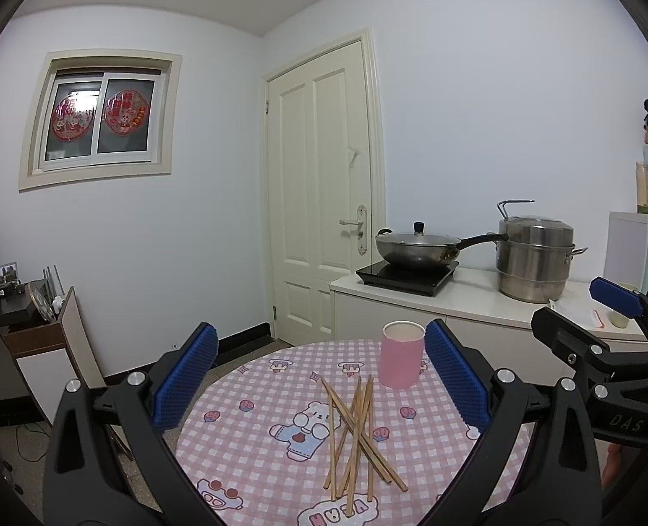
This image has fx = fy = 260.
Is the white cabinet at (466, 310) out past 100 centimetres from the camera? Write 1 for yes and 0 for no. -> 0
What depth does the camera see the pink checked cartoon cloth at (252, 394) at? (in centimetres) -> 42.1 centimetres
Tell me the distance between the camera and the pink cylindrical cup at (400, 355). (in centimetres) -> 41.3 centimetres
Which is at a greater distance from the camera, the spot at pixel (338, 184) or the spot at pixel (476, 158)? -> the spot at pixel (338, 184)
